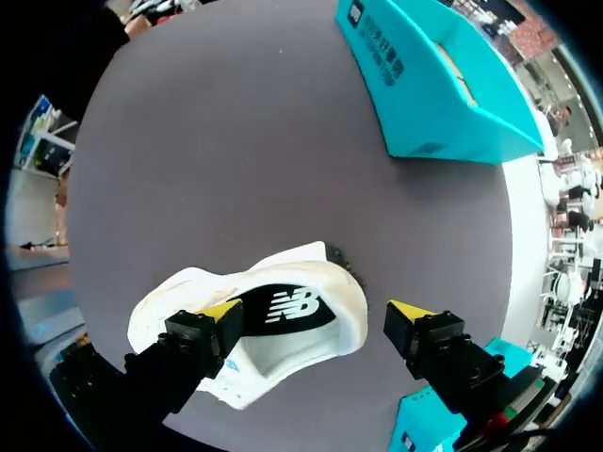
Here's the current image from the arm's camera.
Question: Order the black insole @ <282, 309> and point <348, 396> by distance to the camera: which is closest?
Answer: The black insole @ <282, 309>

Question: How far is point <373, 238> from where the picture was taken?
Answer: 231 mm

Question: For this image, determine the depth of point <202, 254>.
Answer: 203 mm

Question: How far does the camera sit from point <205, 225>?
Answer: 204 mm

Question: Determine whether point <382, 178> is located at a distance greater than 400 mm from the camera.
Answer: No

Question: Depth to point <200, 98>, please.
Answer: 200 mm

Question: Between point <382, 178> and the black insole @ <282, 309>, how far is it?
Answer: 190 mm

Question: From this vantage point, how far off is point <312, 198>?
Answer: 221 mm

